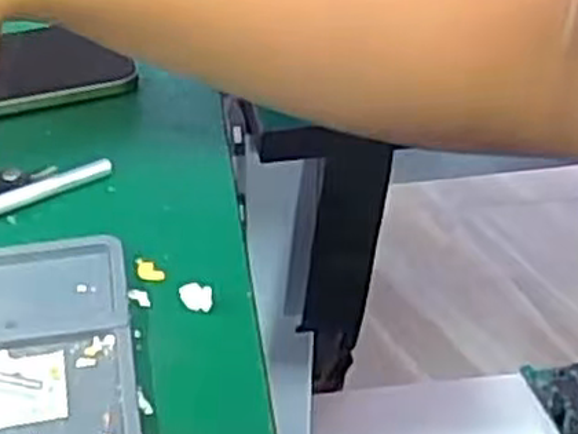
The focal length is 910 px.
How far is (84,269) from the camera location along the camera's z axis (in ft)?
1.132

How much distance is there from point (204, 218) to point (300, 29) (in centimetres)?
8.7

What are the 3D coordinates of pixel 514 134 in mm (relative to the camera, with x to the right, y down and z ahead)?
(90, -35, 387)

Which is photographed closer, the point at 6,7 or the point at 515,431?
the point at 6,7

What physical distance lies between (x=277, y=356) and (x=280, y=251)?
85 mm

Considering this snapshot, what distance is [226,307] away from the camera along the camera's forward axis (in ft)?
1.097

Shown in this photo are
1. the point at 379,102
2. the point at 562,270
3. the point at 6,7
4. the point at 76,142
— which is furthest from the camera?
the point at 562,270

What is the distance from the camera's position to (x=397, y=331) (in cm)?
141.8

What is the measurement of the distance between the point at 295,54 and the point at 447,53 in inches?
2.40

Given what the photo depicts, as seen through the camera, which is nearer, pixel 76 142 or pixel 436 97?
pixel 436 97

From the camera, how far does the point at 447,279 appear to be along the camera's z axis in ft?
5.073

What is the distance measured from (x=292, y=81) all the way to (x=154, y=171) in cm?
8.2

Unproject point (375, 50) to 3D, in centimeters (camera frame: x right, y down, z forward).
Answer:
(3.3, -6.5, 35.8)

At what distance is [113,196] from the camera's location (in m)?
0.384

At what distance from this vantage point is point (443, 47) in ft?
1.194

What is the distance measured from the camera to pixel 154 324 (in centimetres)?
32.6

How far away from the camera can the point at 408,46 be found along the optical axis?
36.1 cm

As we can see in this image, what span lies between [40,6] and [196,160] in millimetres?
121

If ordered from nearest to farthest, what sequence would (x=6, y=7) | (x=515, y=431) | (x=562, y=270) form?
(x=6, y=7)
(x=515, y=431)
(x=562, y=270)

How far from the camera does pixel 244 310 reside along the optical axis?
0.335 meters

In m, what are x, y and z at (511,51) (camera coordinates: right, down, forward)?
(0.086, -0.065, 0.367)

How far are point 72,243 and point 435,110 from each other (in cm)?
15.5
